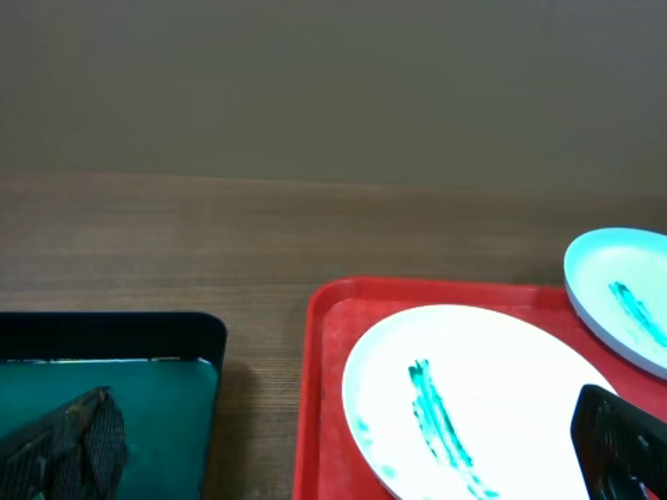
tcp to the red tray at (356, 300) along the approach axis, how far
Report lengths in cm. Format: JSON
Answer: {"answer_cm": 27.0}
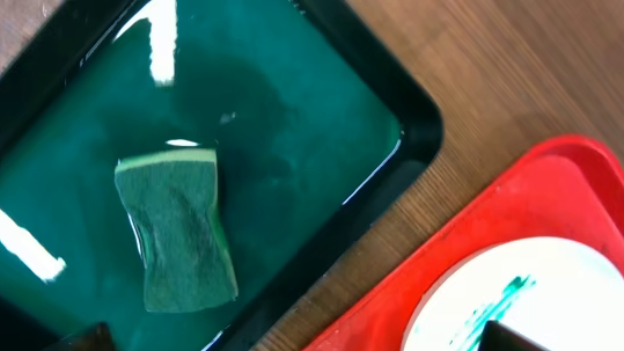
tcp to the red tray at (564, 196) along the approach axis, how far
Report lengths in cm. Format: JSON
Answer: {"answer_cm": 18.0}
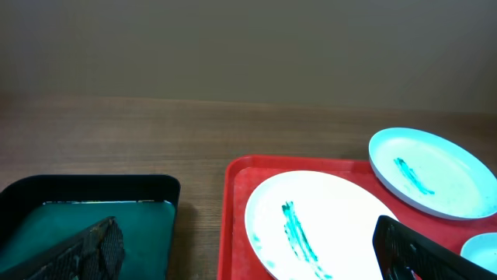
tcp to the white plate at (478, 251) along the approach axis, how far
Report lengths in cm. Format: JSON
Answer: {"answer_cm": 13.4}
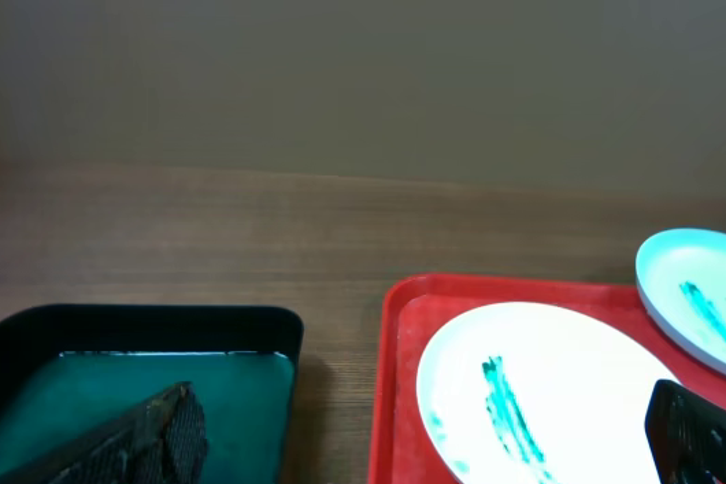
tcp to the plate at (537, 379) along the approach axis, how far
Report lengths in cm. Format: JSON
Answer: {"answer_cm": 18.1}
